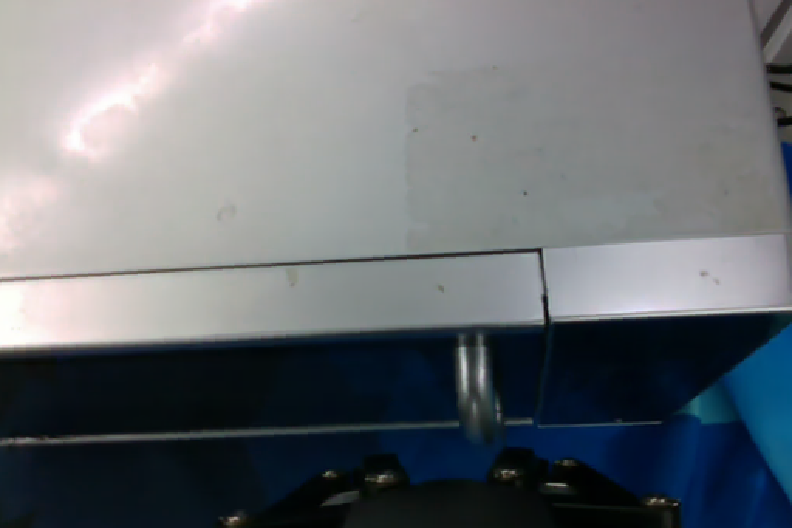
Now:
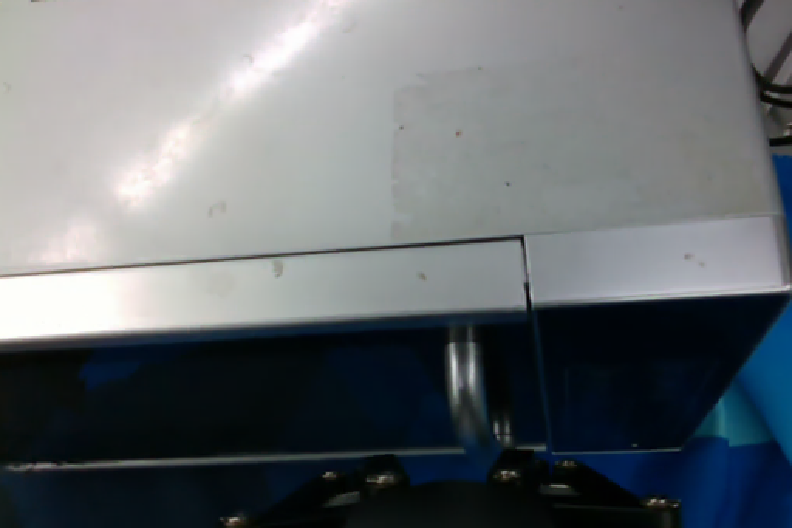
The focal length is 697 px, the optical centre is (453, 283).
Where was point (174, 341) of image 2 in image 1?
[183, 348]
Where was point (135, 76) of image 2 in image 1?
[129, 64]
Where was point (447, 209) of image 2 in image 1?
[463, 219]
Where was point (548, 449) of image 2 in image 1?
[534, 423]
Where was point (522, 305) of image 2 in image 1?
[540, 319]
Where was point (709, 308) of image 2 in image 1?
[721, 323]
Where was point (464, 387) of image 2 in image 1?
[473, 387]
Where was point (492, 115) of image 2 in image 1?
[508, 120]
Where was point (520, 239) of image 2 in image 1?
[538, 252]
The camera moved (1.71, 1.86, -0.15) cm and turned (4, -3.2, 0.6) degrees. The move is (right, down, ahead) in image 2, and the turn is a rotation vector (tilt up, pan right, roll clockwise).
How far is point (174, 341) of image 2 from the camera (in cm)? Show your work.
Match in image 1: (183, 348)
Lens distortion: small
Without the rotation = (183, 348) rotated by (-4, 3.2, -0.6) degrees = (226, 398)
Shift in y = 398 - 341 = 57 px
Pixels from centre = 398 - 283 = 115 px
Depth = (focal length * move down - pixels from centre * move ahead) / shift = (697 * 1.86 - 115 * (-0.15)) / 57 = (1296.42 - (-17.25)) / 57 = 1313.67 / 57 = 23.0 cm
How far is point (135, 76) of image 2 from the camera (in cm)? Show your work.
Match in image 1: (129, 64)
Lens distortion: small
Without the rotation = (129, 64) rotated by (-4, 3.2, -0.6) degrees = (179, 124)
Shift in y = 124 - 76 = 48 px
Pixels from centre = 124 - 283 = -159 px
Depth = (focal length * move down - pixels from centre * move ahead) / shift = (697 * 1.86 - (-159) * (-0.15)) / 48 = (1296.42 - 23.85) / 48 = 1272.57 / 48 = 26.5 cm
